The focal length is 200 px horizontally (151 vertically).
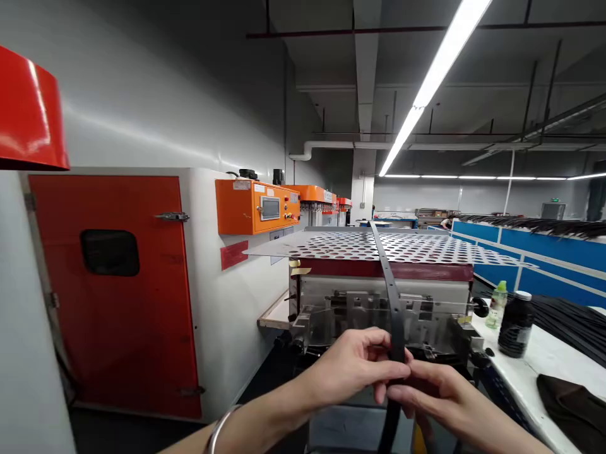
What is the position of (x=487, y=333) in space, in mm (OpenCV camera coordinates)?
(582, 455, 539)

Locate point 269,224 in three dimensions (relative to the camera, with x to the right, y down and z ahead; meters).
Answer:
(-0.159, -0.017, 1.097)

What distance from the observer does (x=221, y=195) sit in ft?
3.152

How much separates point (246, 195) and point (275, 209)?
235 millimetres

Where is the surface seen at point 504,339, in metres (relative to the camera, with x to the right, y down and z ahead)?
(0.542, 0.411, 0.449)

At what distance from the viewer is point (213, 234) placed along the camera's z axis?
992 mm

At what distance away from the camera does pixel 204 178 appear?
3.041 feet

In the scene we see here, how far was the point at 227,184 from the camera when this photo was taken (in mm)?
937

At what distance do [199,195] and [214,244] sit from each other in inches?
11.30

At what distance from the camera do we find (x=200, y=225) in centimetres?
96.3

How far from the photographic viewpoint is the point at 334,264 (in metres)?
0.397

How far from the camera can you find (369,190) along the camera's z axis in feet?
23.292

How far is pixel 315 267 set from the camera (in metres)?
0.408

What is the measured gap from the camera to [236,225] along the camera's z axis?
0.954 metres
